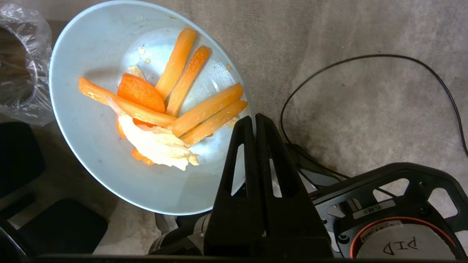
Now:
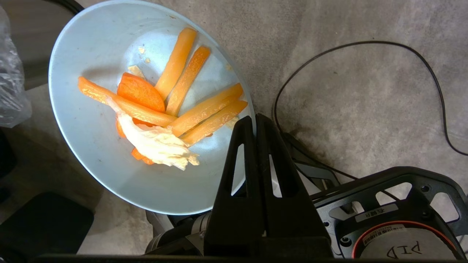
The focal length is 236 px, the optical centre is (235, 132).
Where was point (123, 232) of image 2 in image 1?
[134, 243]
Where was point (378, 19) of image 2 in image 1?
[384, 34]
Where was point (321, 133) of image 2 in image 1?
[332, 145]
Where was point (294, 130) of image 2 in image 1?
[304, 142]
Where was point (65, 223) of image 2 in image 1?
[81, 229]
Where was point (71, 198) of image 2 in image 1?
[88, 205]
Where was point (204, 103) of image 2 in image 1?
moved
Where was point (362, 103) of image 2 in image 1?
[372, 116]
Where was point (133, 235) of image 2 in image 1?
[143, 247]
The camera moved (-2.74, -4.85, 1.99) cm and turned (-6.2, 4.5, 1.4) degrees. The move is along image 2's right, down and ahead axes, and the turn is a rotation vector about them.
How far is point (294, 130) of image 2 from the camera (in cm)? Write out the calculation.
In image 1: (304, 142)
Lens distortion: small
With the camera's turn undone = (304, 142) rotated by (6.2, -4.5, -1.4) degrees = (284, 115)
Shift in y = 115 - 130 = -15 px
Pixels from centre = 115 - 132 = -17 px
Depth = (focal length · move down - pixels from centre · move ahead) / shift = (236 · (-4.85) - (-17) · 1.99) / (-15) = (-1144.6 - (-33.83)) / (-15) = -1110.77 / (-15) = 74.1 cm
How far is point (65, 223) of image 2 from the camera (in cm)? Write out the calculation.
In image 1: (81, 229)
Lens distortion: small
With the camera's turn undone = (81, 229) rotated by (6.2, -4.5, -1.4) degrees = (62, 209)
Shift in y = 209 - 223 = -14 px
Pixels from centre = 209 - 132 = 77 px
Depth = (focal length · move down - pixels from centre · move ahead) / shift = (236 · (-4.85) - 77 · 1.99) / (-14) = (-1144.6 - 153.23) / (-14) = -1297.83 / (-14) = 92.7 cm
